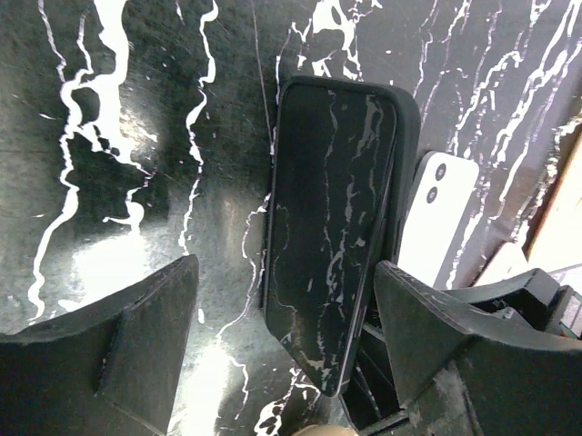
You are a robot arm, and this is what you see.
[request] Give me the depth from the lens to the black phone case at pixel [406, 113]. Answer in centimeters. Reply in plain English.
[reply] Around 12.2 centimetres.
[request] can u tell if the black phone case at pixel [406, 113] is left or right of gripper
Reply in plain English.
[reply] Right, that's it.
